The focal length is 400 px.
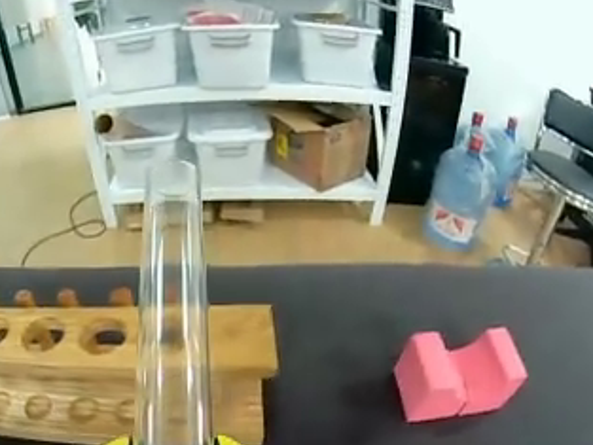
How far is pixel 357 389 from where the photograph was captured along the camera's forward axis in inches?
9.53

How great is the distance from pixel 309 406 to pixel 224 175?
135.9 cm

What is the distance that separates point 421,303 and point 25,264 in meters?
1.610

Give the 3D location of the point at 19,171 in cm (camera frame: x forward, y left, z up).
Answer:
(198.5, 161.3, 37.9)

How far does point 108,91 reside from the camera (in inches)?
49.51

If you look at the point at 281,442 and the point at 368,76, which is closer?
the point at 281,442

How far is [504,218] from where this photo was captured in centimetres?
196.2

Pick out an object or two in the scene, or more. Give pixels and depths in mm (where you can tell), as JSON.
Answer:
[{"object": "glass tube", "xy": [173, 292]}, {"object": "pink block", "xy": [451, 377], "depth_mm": 213}]

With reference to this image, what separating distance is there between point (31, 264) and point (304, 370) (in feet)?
5.107

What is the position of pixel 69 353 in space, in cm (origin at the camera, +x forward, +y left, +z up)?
(14.2, 9.4, -5.4)

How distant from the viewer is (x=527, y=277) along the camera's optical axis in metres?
0.365

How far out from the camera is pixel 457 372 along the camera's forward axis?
0.230 m

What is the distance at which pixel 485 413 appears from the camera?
0.235 metres

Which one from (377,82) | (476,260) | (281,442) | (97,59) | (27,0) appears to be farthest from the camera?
(27,0)

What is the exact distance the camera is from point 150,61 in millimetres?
1206

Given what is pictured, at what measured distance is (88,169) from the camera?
2.000 metres

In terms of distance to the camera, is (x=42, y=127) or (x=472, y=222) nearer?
(x=472, y=222)

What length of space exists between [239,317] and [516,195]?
2.475 m
